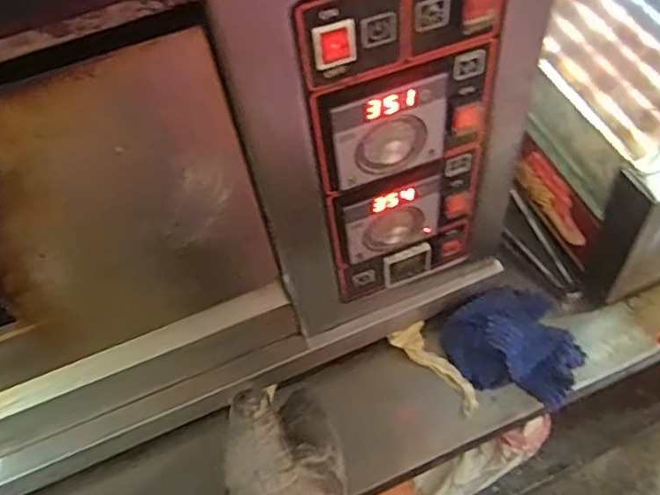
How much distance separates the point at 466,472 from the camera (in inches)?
43.82

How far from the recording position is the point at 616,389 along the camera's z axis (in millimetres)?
1237

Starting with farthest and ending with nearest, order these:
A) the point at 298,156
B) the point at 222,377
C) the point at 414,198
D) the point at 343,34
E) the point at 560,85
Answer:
the point at 222,377 → the point at 560,85 → the point at 414,198 → the point at 298,156 → the point at 343,34

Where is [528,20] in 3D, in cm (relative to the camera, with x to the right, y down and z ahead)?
(14.4, -16.4, 44.9)

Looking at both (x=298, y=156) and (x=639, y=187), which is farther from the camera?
(x=639, y=187)

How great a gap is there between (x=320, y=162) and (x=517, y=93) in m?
0.173

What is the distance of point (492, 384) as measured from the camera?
0.714 metres

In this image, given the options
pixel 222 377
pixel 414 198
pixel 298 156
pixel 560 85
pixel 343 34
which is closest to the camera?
pixel 343 34

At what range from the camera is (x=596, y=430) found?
1.214 metres

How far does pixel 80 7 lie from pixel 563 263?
0.644 metres

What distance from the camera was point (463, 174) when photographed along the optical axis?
22.38 inches

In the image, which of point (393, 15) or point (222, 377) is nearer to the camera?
point (393, 15)

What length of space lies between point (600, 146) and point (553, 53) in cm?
16.5

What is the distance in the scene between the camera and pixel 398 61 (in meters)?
0.431

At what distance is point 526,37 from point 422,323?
0.391 metres

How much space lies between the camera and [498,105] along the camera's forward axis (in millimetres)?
510

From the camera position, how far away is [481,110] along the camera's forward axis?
50.2cm

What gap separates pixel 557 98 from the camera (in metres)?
0.684

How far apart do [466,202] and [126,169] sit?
31.1cm

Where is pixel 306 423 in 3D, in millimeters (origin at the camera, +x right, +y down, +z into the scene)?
(-22, 161, 575)

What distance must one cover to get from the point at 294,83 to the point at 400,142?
0.352ft

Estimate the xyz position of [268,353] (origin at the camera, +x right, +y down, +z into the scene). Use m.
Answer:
(-0.076, 0.130, 0.778)
